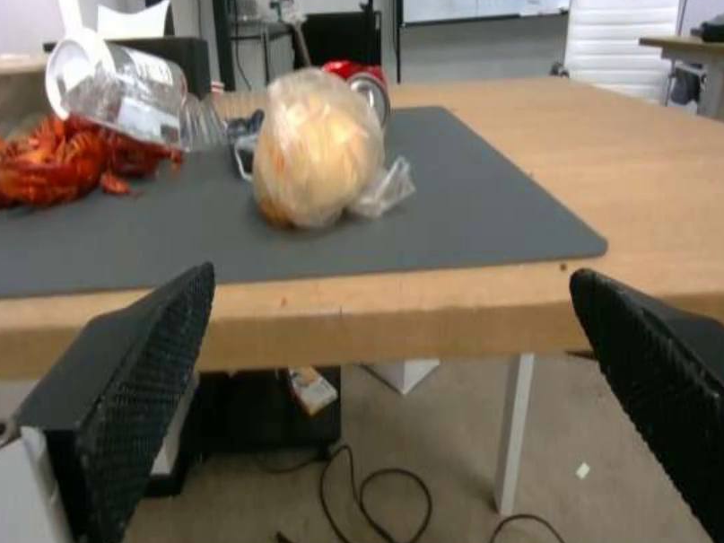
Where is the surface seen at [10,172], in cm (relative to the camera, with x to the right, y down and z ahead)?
(-24.6, -5.2, 29.6)

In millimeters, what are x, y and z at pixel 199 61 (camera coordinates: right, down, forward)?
(-264, -256, 696)

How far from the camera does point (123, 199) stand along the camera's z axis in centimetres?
31.4

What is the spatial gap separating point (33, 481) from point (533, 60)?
3.173m

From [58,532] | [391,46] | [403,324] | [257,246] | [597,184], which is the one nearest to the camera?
[58,532]

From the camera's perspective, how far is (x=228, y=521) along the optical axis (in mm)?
1028

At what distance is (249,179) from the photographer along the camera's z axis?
0.337 m

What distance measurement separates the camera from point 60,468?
68mm

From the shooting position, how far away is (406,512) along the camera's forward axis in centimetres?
104.1

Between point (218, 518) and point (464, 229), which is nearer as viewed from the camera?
point (464, 229)

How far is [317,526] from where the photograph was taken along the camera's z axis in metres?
1.014

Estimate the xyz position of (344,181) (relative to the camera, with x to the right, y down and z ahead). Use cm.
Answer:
(-0.9, -3.8, 24.4)

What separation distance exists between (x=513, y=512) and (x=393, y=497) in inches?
11.05

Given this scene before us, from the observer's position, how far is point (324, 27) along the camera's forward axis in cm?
261.9

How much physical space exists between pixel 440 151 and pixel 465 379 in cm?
111.1

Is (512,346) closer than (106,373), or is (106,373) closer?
(106,373)

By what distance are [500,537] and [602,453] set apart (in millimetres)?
379

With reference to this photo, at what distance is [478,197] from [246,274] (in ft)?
0.533

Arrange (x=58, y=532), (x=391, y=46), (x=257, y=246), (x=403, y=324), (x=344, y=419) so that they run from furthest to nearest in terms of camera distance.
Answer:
1. (x=391, y=46)
2. (x=344, y=419)
3. (x=257, y=246)
4. (x=403, y=324)
5. (x=58, y=532)

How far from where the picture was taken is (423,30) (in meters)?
2.719

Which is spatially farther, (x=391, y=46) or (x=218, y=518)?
(x=391, y=46)

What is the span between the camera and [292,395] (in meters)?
1.213

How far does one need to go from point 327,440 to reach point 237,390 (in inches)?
11.99
